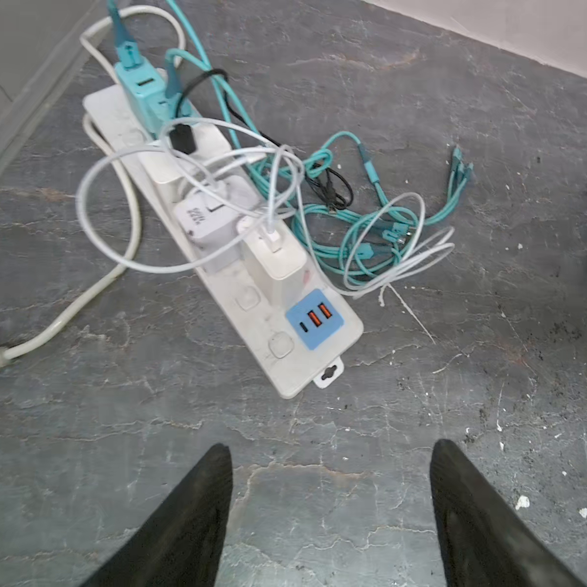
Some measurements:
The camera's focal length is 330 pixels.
lateral offset of the white power strip at (256, 310) from the gripper fingers? Measure in cm. 5.4 centimeters left
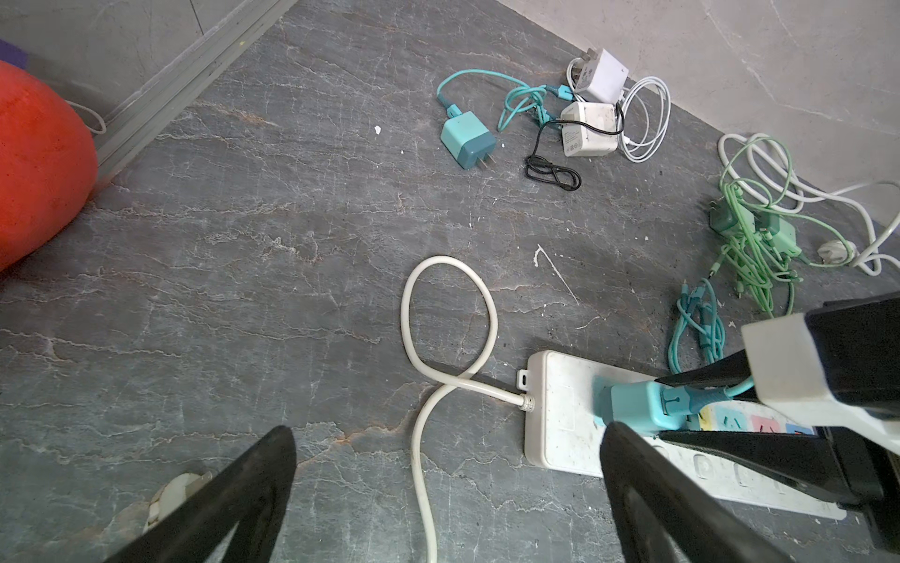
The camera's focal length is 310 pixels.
lateral offset of the teal cube plug at (467, 137) from the gripper fingers? Measure in cm. 2.1 centimeters right
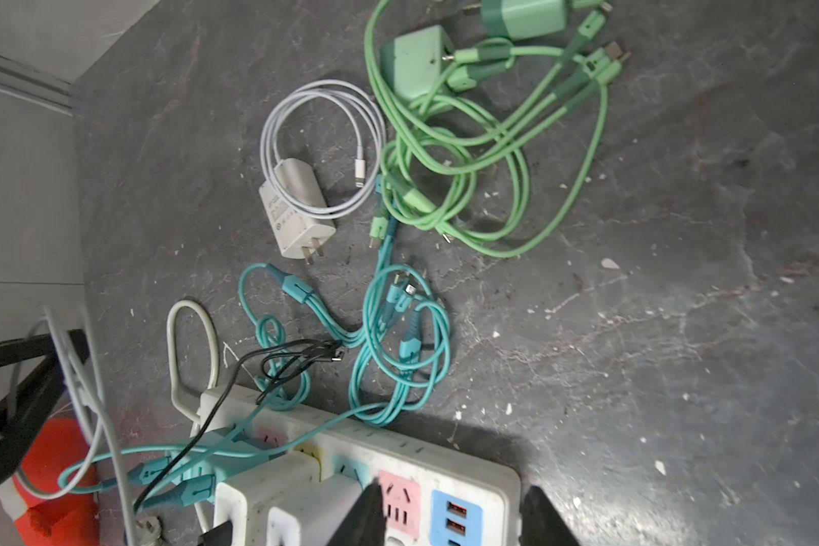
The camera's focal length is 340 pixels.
lateral offset of the plug at (300, 232) from the gripper fingers? Measure in cm. 11.5 centimeters left
